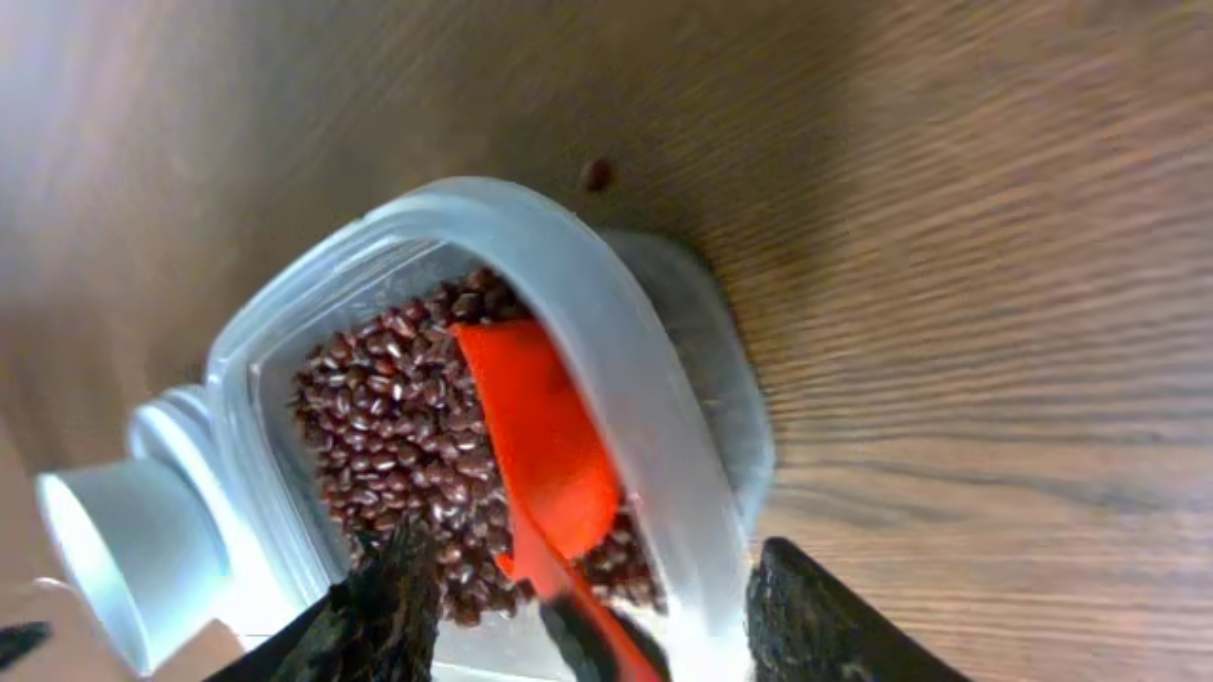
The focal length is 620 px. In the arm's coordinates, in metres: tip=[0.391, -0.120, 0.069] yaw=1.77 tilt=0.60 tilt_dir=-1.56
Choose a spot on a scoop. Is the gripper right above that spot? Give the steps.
Scoop: pixel (554, 461)
Where the gripper would land: (750, 419)
Offset right in the picture ≈ -0.024 m
Offset up in the picture ≈ 0.002 m
Picture right, in the arm's axes = (cos(yaw), sin(yaw)) = (cos(1.77), sin(1.77)) = (-0.198, 0.980)
Picture up, in the arm's axes = (-sin(yaw), cos(yaw)) = (-0.980, -0.198)
Move = offset right × picture right + offset up × picture up = -0.024 × (-0.198, 0.980) + 0.002 × (-0.980, -0.198) = (0.003, -0.024) m
Goal = tip + move = (0.391, -0.120) + (0.003, -0.024) = (0.394, -0.144) m
Distance to move = √(0.003² + (-0.024)²) = 0.024 m
Lined up (within 0.02 m)? 0.024 ≥ 0.02, so no
